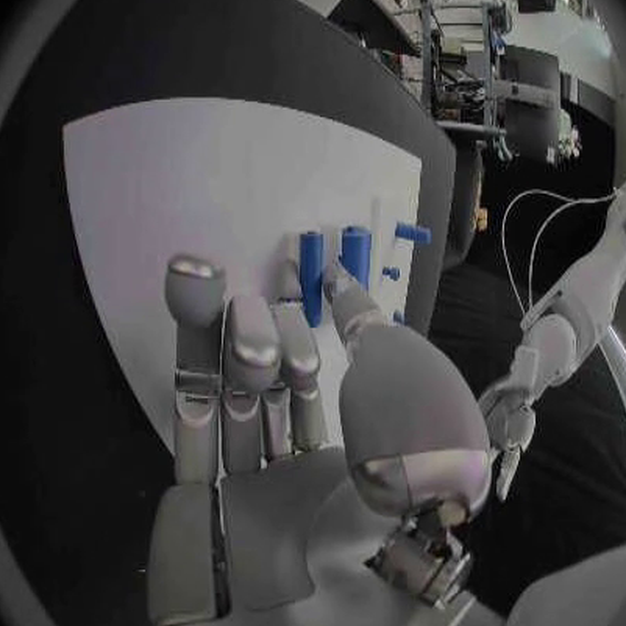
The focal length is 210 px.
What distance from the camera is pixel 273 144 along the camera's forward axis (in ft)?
0.366

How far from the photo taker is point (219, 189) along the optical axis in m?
0.097

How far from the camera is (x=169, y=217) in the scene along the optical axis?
83mm

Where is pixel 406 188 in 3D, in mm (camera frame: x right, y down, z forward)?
(127, -141, 255)

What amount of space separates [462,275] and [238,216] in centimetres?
304.0

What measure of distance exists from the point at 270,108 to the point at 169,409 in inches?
6.05

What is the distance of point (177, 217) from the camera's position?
0.086 meters

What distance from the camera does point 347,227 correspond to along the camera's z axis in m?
0.172

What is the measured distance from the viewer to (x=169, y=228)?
84 mm

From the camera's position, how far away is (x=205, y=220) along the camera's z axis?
0.096m

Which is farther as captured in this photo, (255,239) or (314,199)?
(314,199)

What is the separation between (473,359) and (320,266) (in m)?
1.713

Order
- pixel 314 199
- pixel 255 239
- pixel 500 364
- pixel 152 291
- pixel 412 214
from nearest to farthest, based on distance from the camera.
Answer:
pixel 152 291
pixel 255 239
pixel 314 199
pixel 412 214
pixel 500 364

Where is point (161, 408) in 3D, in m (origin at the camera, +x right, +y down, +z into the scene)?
(-0.088, 0.042, 0.098)

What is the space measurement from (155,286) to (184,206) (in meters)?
0.034

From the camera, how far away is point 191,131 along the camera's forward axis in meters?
0.077

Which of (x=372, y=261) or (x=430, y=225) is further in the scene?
(x=430, y=225)

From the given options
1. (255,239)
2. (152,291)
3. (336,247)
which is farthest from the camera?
(336,247)

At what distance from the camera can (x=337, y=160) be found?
0.501ft

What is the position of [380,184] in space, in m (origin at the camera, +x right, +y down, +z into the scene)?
(0.071, -0.111, 0.204)

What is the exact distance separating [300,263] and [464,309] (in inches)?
88.23

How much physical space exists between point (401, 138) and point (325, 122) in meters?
0.151

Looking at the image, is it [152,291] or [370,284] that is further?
[370,284]
